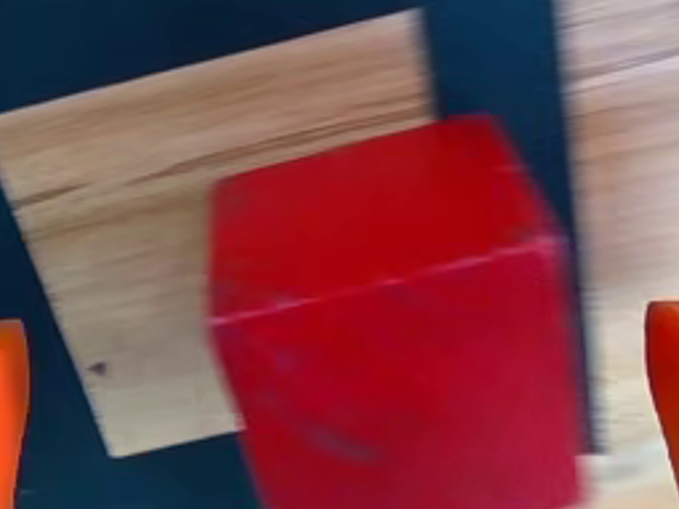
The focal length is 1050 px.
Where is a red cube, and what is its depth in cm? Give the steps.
Pixel: (392, 331)
Edges: (226, 374), (567, 301)
Size in the image = √((567 − 226)² + (374 − 301)²) = 349 px
Physical size ≈ 4.0 cm
Distance from the camera = focal length × physical size / size in the image = 1050 × 4.0 / 349 = 12.0 cm
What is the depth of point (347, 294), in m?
0.117
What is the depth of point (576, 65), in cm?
14.6
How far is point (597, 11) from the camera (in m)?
0.142
